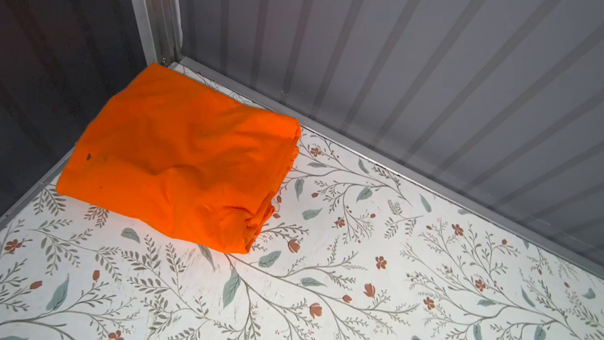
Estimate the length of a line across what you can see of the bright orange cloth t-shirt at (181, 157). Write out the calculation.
Actual size ≈ 20.1 cm
Edges: (154, 228), (209, 87)
Size in pixels = √((209 - 154)² + (228 - 87)²) = 151 px
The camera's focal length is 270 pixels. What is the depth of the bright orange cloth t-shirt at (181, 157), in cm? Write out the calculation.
Depth = focal length · actual size / size in pixels = 270 · 20.1 / 151 = 35.9 cm
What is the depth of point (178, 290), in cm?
28.8
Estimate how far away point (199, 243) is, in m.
0.303
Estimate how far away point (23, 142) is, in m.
0.313
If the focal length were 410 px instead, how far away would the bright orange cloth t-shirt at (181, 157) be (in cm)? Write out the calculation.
Depth = focal length · actual size / size in pixels = 410 · 20.1 / 151 = 54.6 cm
